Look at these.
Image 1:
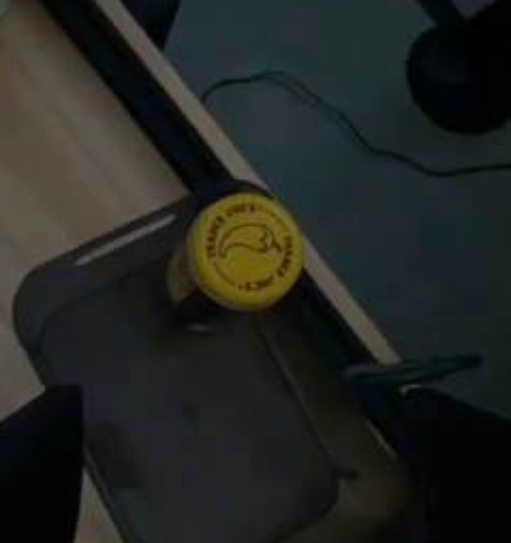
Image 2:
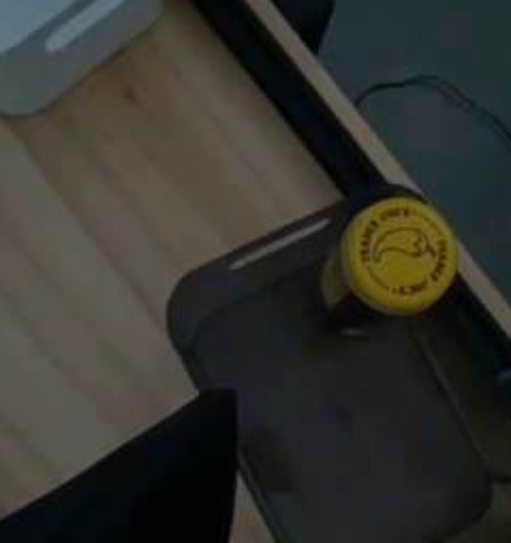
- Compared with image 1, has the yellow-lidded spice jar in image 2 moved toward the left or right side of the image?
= right
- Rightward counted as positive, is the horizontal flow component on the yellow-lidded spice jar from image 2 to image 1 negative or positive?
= negative
